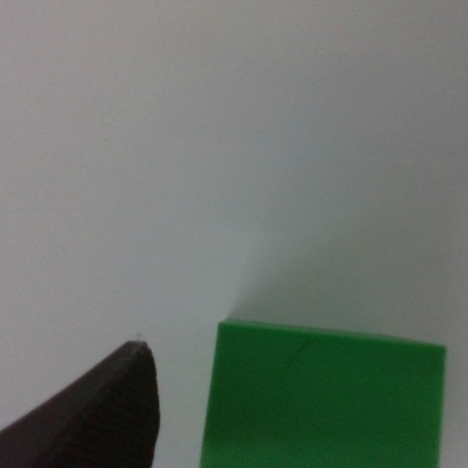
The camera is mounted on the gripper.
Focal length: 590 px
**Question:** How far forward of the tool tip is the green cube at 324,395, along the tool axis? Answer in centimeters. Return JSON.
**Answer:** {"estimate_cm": 1.4}

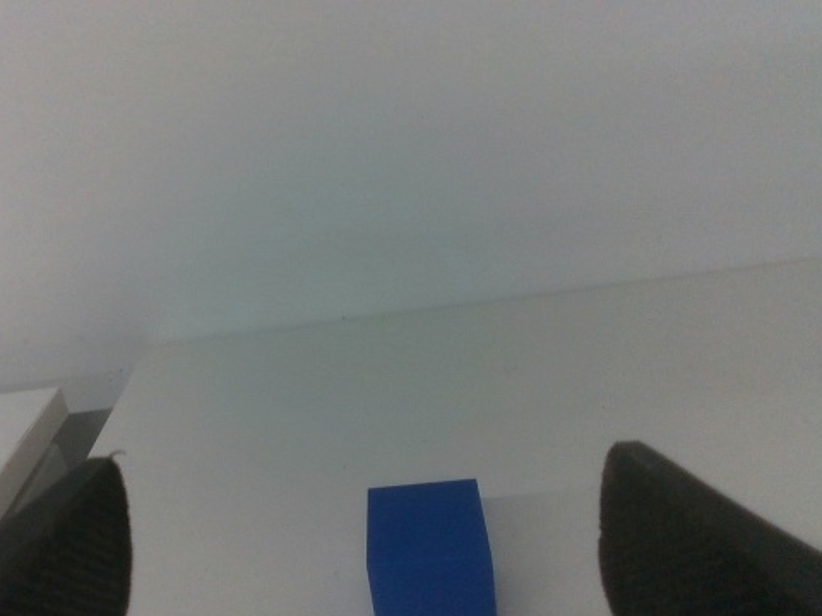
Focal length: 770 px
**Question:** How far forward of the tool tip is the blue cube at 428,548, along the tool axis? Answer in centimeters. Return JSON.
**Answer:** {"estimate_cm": 15.7}

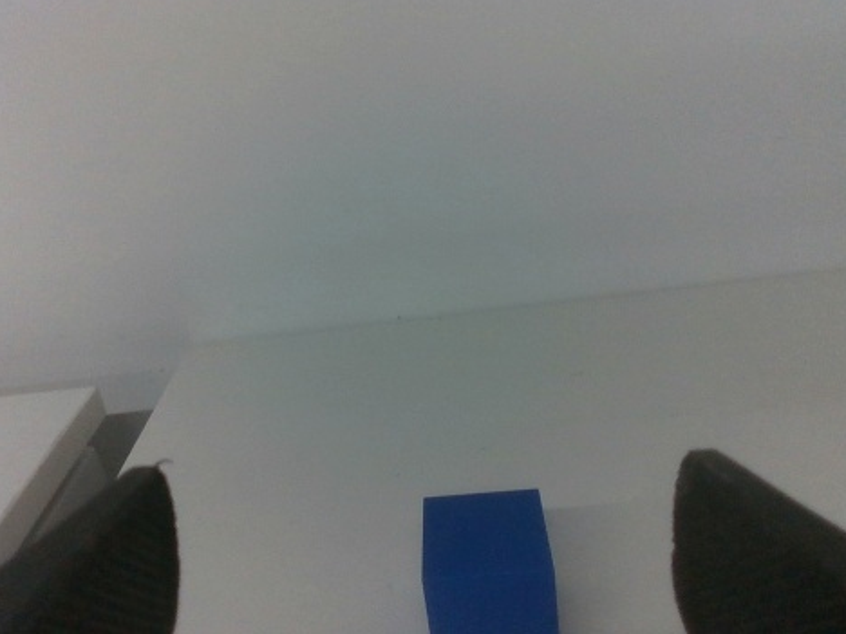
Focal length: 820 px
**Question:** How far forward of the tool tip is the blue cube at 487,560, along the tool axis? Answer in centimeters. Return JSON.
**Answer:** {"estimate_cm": 15.8}

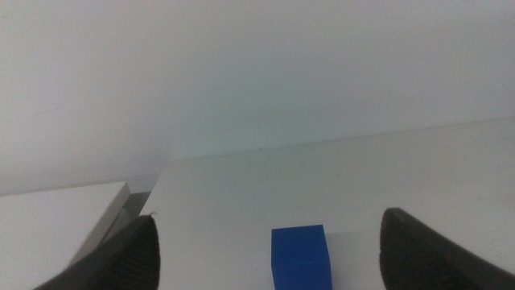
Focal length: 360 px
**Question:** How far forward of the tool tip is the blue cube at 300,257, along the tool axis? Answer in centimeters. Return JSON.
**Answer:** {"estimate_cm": 15.8}

